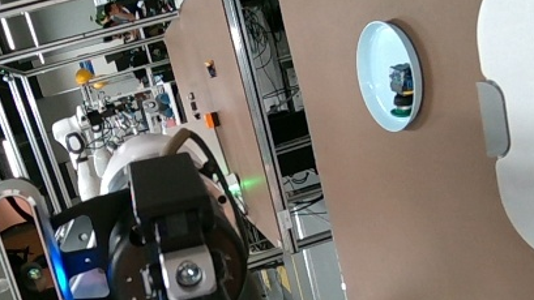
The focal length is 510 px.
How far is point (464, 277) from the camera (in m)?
0.834
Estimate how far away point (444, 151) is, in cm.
78.1
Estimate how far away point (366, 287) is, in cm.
130.4
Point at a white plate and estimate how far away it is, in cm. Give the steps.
Location: (385, 47)
Edge pixels: (380, 21), (399, 131)
Apparent size = √((399 - 380)² + (131 - 21)²) = 112 px
Physical size ≈ 18.4 cm
Distance = focal length × physical size / apparent size = 510 × 18.4 / 112 = 83.8 cm
